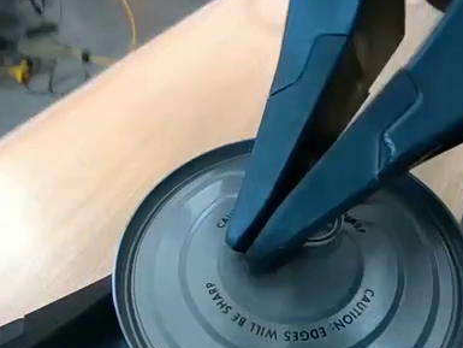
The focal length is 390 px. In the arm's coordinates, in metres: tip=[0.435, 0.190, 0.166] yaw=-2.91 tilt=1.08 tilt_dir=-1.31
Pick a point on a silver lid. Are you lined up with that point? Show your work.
Silver lid: pixel (298, 312)
Spot straight below the gripper: (289, 285)
Gap right in the picture ≈ 0.001 m
Gap up in the picture ≈ -0.018 m
Picture right, in the arm's axes = (cos(yaw), sin(yaw)) = (cos(-2.91), sin(-2.91)) = (-0.973, -0.230)
Picture up, in the arm's axes = (-sin(yaw), cos(yaw)) = (0.230, -0.973)
Move = gap right * picture right + gap up * picture up = 0.001 * (-0.973, -0.230) + (-0.018) * (0.230, -0.973) = (-0.005, 0.017) m
Target = tip + move = (0.435, 0.190) + (-0.005, 0.017) = (0.430, 0.207) m
Distance to move = sqrt((-0.005)^2 + 0.017^2) = 0.018 m
Lined up (within 0.02 m)? 0.018 < 0.02, so yes
